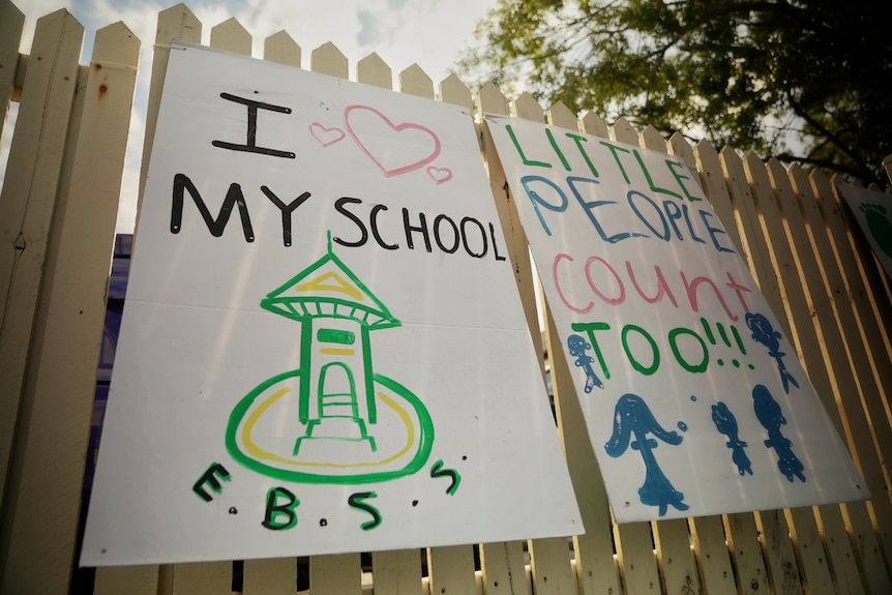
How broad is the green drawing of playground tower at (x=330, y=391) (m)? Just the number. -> 0.37
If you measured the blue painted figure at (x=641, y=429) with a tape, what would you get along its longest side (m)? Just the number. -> 0.29
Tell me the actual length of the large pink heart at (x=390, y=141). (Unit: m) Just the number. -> 0.26
